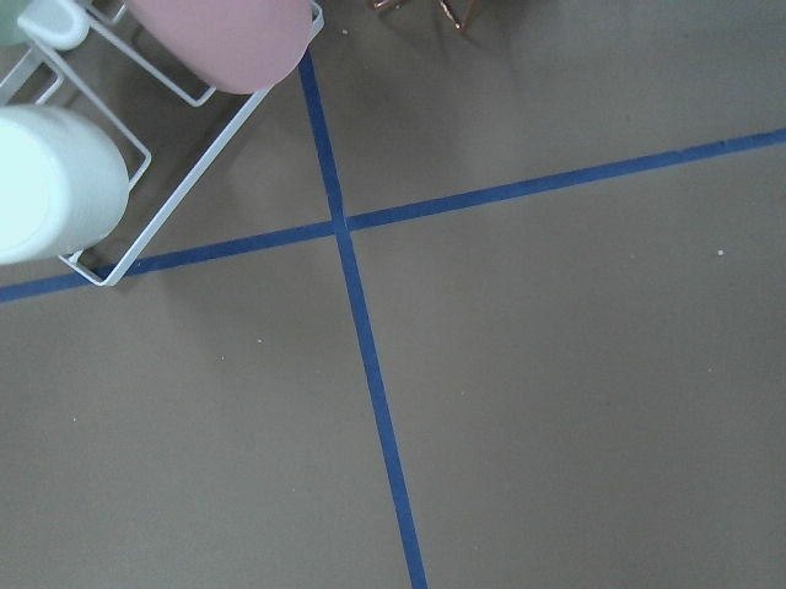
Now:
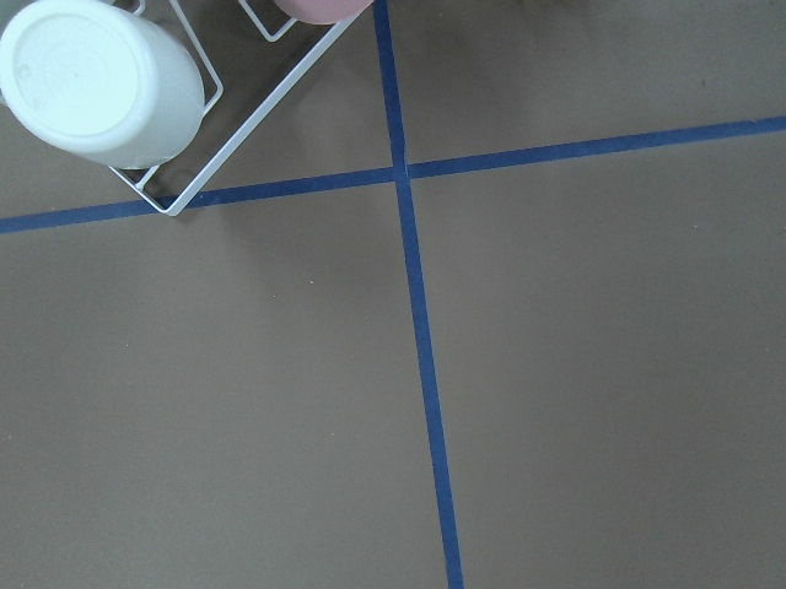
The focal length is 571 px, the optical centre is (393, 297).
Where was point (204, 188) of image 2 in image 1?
[141, 255]
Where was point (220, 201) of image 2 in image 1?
[159, 267]
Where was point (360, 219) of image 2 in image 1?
[303, 274]
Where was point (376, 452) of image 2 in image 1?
[337, 506]
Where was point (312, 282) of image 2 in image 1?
[259, 342]
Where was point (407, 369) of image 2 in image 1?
[361, 421]
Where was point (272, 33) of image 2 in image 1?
[195, 99]
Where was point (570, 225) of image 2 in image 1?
[510, 265]
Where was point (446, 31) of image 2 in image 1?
[374, 82]
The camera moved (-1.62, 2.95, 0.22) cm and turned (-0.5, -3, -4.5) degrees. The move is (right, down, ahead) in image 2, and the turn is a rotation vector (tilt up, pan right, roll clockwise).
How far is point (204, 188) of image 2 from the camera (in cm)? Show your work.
Match in image 1: (141, 255)
Lens distortion: small
Corrected for the turn = (141, 255) rotated by (0.5, 3, 4.5) degrees = (180, 233)
Shift in y = 233 - 188 = 45 px
Pixels from centre = 233 - 297 = -64 px
Depth = (focal length · move down - pixels from centre · move ahead) / shift = (571 · 2.95 - (-64) · 0.22) / 45 = (1684.45 - (-14.08)) / 45 = 1698.53 / 45 = 37.7 cm
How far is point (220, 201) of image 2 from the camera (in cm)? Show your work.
Match in image 1: (159, 267)
Lens distortion: small
Corrected for the turn = (159, 267) rotated by (0.5, 3, 4.5) degrees = (196, 246)
Shift in y = 246 - 201 = 45 px
Pixels from centre = 246 - 297 = -51 px
Depth = (focal length · move down - pixels from centre · move ahead) / shift = (571 · 2.95 - (-51) · 0.22) / 45 = (1684.45 - (-11.22)) / 45 = 1695.67 / 45 = 37.7 cm
